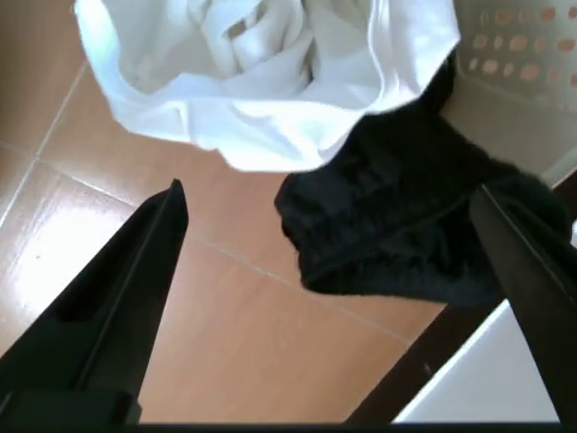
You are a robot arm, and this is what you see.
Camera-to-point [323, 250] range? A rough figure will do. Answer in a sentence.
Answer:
Its depth is about 33 cm.
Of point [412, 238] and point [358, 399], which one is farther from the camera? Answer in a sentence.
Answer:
Point [358, 399] is farther.
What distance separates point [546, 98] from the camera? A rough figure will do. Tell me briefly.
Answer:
Depth: 44 cm.
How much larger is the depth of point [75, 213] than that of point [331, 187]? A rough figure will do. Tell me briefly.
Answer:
Approximately 30 cm.
